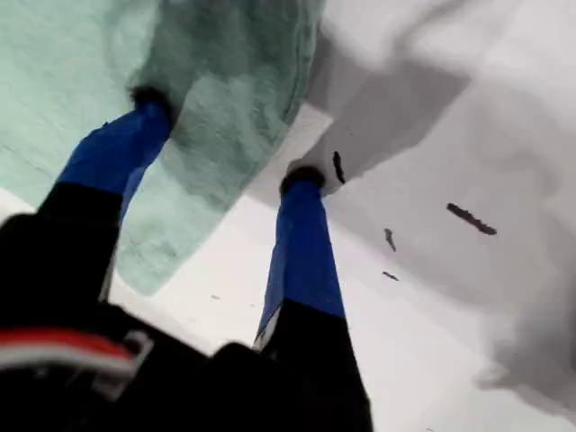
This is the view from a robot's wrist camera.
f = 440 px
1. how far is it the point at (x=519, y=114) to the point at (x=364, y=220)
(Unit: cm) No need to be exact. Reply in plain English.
The segment joining the point at (x=519, y=114) and the point at (x=364, y=220) has a length of 6 cm.
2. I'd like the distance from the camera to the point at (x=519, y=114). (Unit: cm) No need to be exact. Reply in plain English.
From where the picture was taken, the point at (x=519, y=114) is about 11 cm away.
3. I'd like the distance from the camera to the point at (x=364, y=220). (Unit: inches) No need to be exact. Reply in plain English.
The range from the camera to the point at (x=364, y=220) is 6 in.
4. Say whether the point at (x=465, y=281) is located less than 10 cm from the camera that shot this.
no
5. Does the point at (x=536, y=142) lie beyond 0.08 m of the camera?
yes
